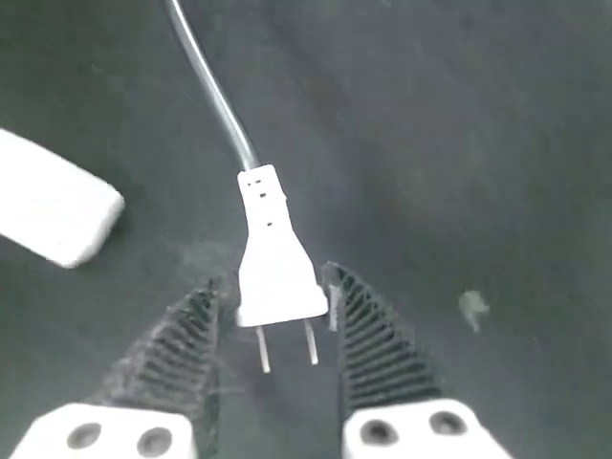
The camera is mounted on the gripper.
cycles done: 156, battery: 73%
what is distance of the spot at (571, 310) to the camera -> approx. 7.5in
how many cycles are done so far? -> 156 cycles
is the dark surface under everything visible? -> yes, it is
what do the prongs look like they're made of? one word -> metal
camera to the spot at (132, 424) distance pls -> approx. 2.9in
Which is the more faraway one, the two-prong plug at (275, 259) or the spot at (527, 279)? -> the spot at (527, 279)
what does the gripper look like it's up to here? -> grasping a power plug
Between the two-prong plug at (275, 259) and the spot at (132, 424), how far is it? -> approx. 2.3in
